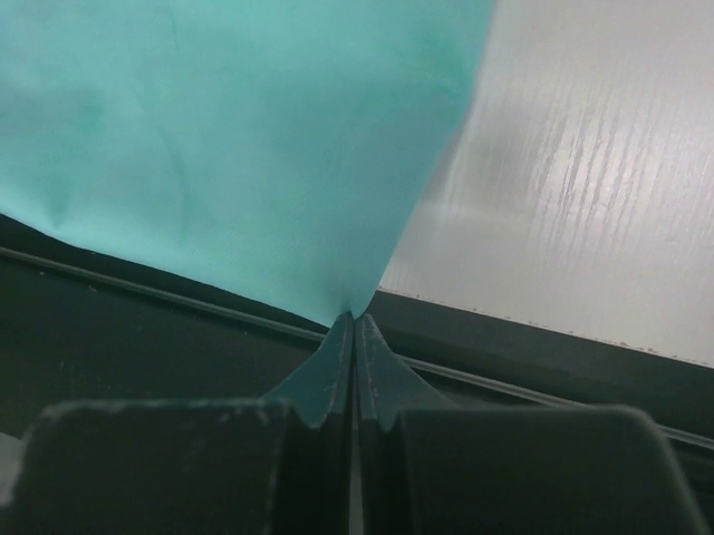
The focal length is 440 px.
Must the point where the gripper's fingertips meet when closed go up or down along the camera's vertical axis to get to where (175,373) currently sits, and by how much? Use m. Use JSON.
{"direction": "down", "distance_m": 0.041}

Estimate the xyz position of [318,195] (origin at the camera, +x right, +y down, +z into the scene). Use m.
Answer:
(-0.017, -0.034, 0.190)

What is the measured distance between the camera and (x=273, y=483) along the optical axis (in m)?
0.032

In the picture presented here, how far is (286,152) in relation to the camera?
7.46 inches

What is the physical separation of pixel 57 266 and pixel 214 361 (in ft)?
0.386

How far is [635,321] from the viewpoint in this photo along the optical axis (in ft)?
0.591

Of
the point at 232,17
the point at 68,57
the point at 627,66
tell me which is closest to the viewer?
the point at 627,66

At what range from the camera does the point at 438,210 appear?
192 millimetres

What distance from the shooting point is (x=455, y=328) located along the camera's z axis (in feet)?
0.670

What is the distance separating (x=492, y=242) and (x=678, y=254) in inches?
2.79

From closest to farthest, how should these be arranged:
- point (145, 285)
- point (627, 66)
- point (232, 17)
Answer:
point (627, 66) < point (232, 17) < point (145, 285)

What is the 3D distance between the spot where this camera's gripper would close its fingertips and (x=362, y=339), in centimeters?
3.2

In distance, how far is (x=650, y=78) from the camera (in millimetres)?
158

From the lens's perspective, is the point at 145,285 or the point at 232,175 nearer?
the point at 232,175

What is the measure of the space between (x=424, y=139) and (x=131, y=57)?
0.143m

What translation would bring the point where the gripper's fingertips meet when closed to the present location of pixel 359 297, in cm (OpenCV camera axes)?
(0.2, -0.7, 4.7)

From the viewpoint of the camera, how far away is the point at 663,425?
0.186 meters

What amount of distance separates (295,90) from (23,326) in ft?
0.787

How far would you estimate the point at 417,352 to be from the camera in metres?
0.212

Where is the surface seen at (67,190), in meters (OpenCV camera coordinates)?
(-0.147, -0.042, 0.218)

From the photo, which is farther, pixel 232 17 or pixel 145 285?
pixel 145 285

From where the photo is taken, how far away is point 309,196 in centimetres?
19.1

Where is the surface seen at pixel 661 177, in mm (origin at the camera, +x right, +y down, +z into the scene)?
(116, -37, 165)

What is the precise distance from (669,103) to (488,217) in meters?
0.076

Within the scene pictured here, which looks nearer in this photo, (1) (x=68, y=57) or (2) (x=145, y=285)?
(1) (x=68, y=57)

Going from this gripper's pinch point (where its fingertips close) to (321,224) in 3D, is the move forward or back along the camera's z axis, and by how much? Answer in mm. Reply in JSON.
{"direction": "forward", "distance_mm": 43}

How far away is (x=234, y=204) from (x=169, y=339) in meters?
0.098
